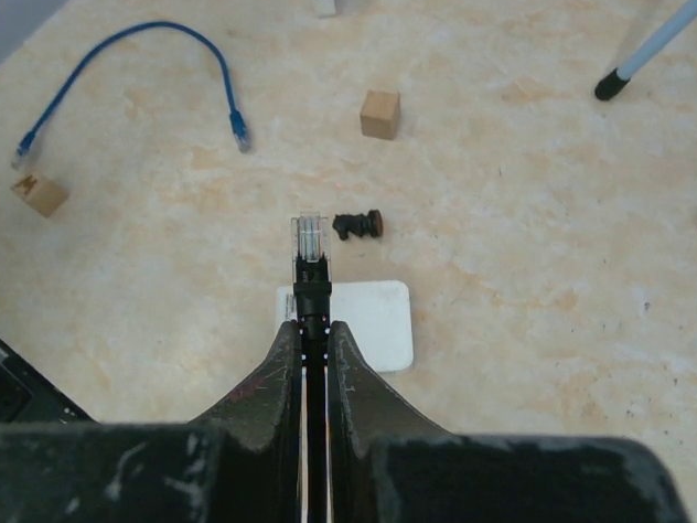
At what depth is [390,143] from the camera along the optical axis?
44.9 cm

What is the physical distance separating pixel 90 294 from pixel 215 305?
0.394ft

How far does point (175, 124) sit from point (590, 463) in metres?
0.520

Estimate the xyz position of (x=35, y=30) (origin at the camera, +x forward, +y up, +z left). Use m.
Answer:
(0.622, 0.311, 0.420)

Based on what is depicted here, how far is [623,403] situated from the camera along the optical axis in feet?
1.111

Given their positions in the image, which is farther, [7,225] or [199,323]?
[7,225]

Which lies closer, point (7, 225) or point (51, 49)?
point (7, 225)

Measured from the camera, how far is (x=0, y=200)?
475 mm

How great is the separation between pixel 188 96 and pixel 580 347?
44.2 centimetres

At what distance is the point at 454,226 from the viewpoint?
1.337ft

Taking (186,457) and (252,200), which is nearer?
(186,457)

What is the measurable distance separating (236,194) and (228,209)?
0.016m

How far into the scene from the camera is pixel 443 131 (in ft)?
1.468

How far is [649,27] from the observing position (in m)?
0.472

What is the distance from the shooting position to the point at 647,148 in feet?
1.371

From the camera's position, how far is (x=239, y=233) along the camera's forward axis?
0.428 m

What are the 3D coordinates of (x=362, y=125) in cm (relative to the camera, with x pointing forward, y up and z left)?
(44.3, 12.6, -1.2)

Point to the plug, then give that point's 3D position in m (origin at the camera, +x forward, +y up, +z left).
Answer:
[310,239], at (0.144, 0.006, 0.012)
